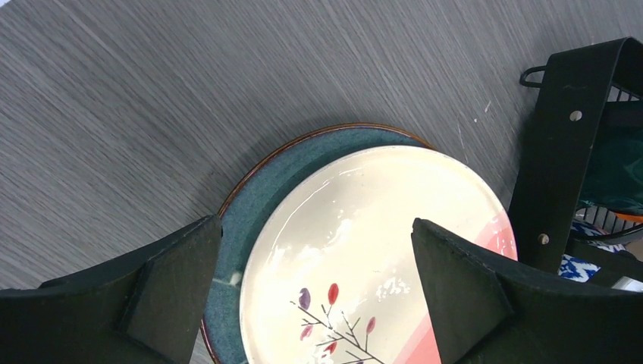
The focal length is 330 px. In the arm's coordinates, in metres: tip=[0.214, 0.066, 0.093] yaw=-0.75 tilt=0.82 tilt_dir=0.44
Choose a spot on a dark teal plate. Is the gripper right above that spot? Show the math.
Dark teal plate: pixel (293, 162)
Spot straight below the gripper: (282, 202)
Gap right in the picture ≈ 0.008 m
Gap up in the picture ≈ 0.024 m
Picture right, in the arm's axes = (cos(yaw), sin(yaw)) = (cos(-0.75), sin(-0.75)) = (0.732, -0.682)
Picture up, in the arm's axes = (-sin(yaw), cos(yaw)) = (0.682, 0.732)
Move = gap right · picture right + gap up · picture up = 0.008 · (0.732, -0.682) + 0.024 · (0.682, 0.732) = (0.022, 0.012) m
Target = tip + move = (0.214, 0.066) + (0.022, 0.012) = (0.236, 0.078) m
Distance to move = √(0.022² + 0.012²) = 0.025 m
Lined up (within 0.02 m)? 0.025 ≥ 0.02, so no
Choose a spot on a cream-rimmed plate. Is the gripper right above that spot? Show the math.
Cream-rimmed plate: pixel (334, 307)
Spot straight below the gripper: (282, 202)
Gap right in the picture ≈ 0.035 m
Gap up in the picture ≈ -0.074 m
Picture right, in the arm's axes = (cos(yaw), sin(yaw)) = (cos(-0.75), sin(-0.75)) = (0.732, -0.682)
Picture up, in the arm's axes = (-sin(yaw), cos(yaw)) = (0.682, 0.732)
Move = gap right · picture right + gap up · picture up = 0.035 · (0.732, -0.682) + (-0.074) · (0.682, 0.732) = (-0.025, -0.078) m
Target = tip + move = (0.214, 0.066) + (-0.025, -0.078) = (0.189, -0.012) m
Distance to move = √((-0.025)² + (-0.078)²) = 0.082 m
Lined up (within 0.02 m)? 0.082 ≥ 0.02, so no
